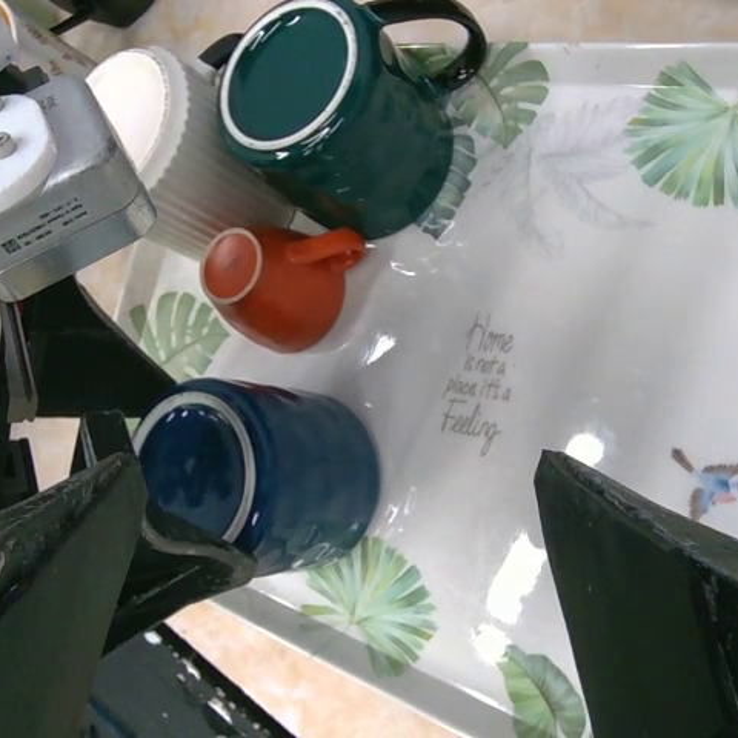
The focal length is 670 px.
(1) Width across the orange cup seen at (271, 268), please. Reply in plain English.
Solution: A gripper closing on the orange cup seen at (271, 268) needs an opening of about 2.8 inches.
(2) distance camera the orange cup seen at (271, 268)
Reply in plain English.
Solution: The orange cup seen at (271, 268) has a depth from the camera of 12.3 inches.
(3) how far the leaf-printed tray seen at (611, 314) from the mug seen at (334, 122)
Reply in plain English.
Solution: A straight line from the leaf-printed tray seen at (611, 314) to the mug seen at (334, 122) would be 5.6 inches long.
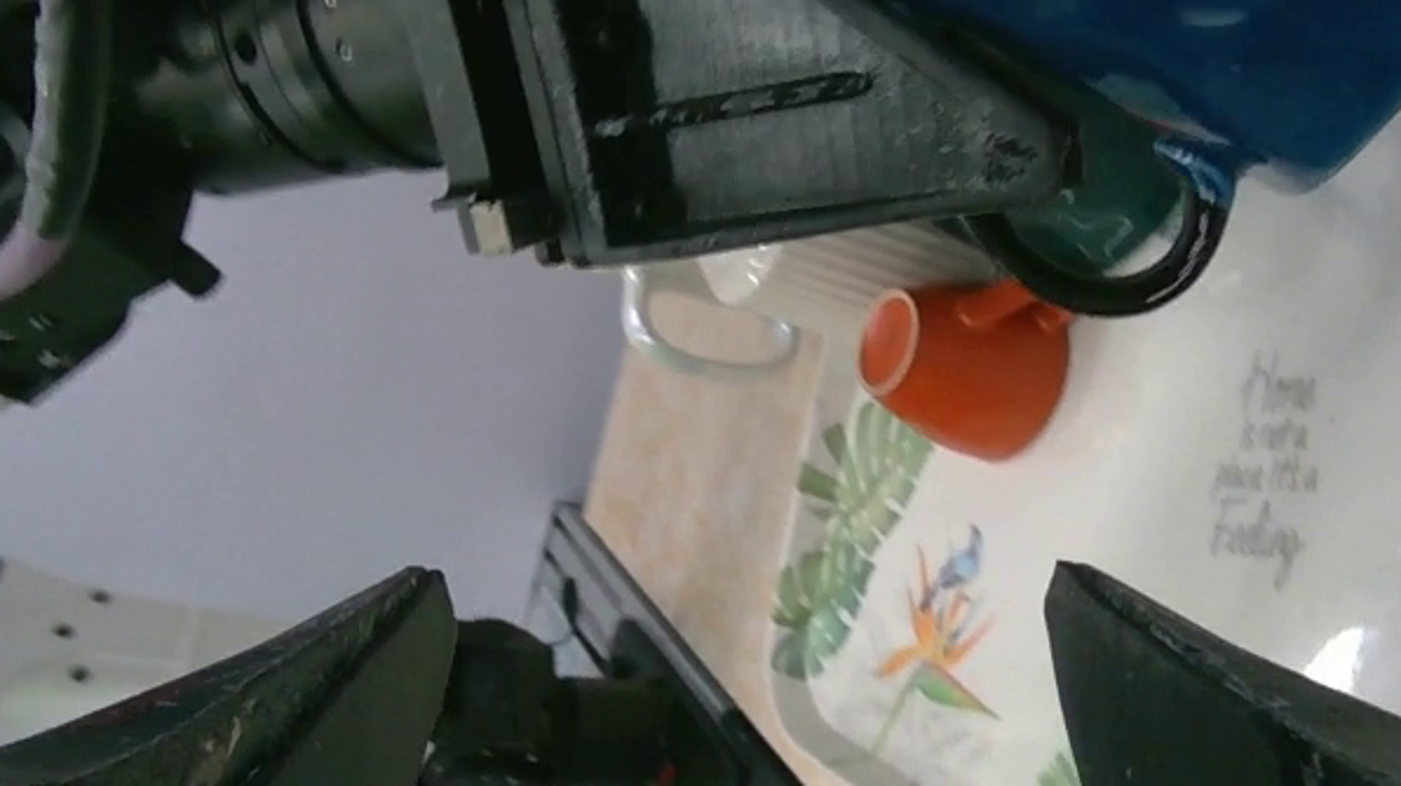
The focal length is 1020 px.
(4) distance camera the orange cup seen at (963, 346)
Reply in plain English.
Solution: The orange cup seen at (963, 346) has a depth from the camera of 13.4 inches.
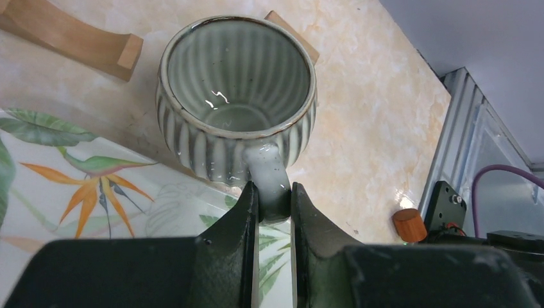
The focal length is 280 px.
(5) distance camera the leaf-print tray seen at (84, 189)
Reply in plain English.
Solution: The leaf-print tray seen at (84, 189) has a depth from the camera of 7.0 inches.
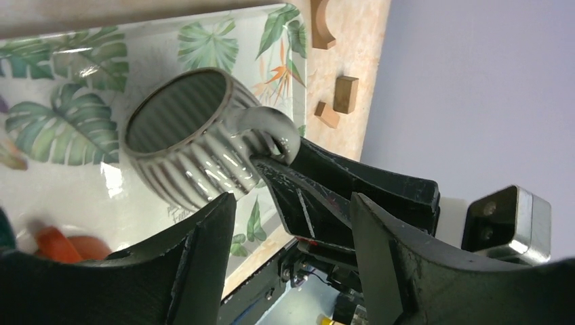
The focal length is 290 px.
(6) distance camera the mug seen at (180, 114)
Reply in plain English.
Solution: The mug seen at (180, 114) has a depth from the camera of 8.4 inches.
